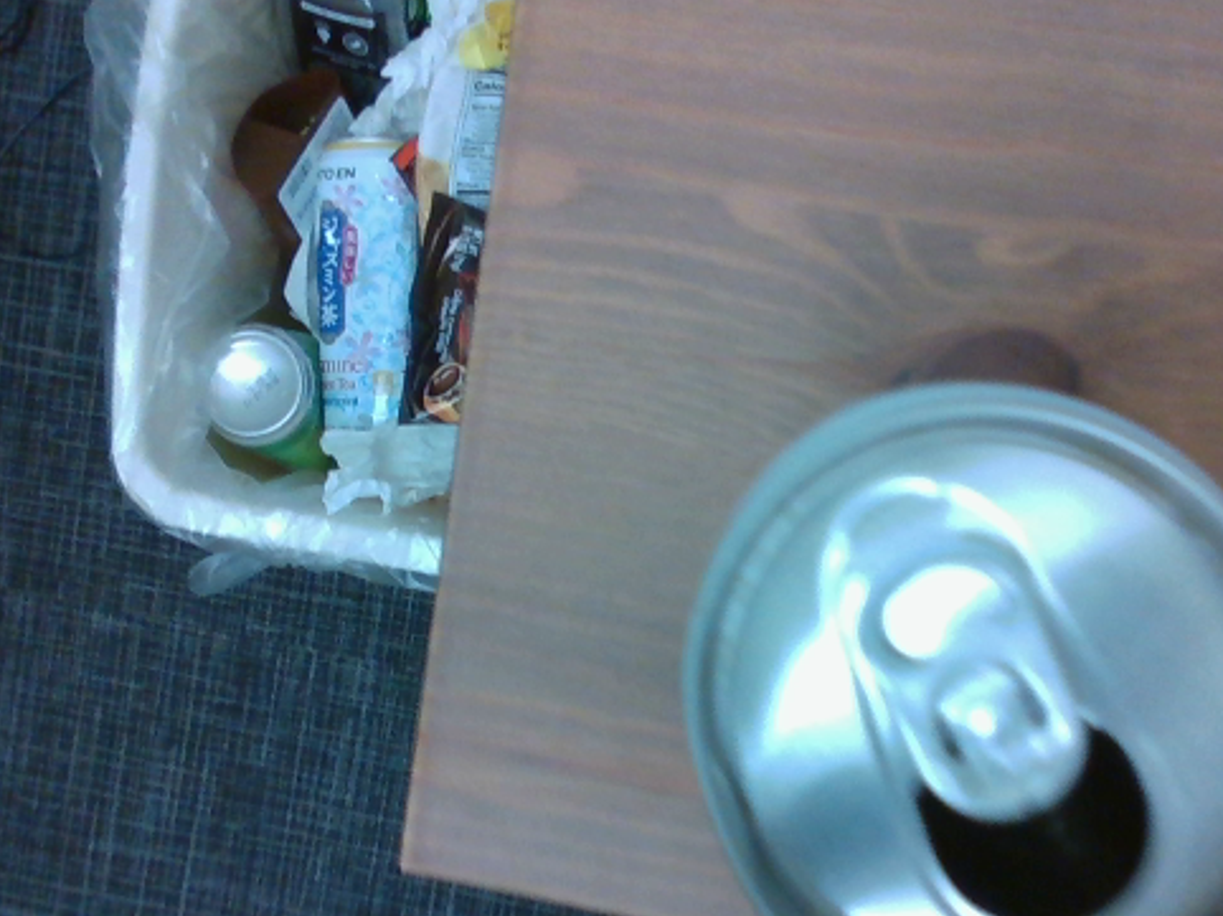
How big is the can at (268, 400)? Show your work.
Real span ≈ 6.0 cm
Endpoints: (268, 326), (268, 455)
Span in the image = 455 - 326 = 129 px
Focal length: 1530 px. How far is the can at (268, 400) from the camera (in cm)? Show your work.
Depth = focal length * real span / span in the image = 1530 * 6.0 / 129 = 71.2 cm
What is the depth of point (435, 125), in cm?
68.2
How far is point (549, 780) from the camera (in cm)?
29.0
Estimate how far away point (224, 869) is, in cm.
110.7
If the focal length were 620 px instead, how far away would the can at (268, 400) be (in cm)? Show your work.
Depth = focal length * real span / span in the image = 620 * 6.0 / 129 = 28.8 cm
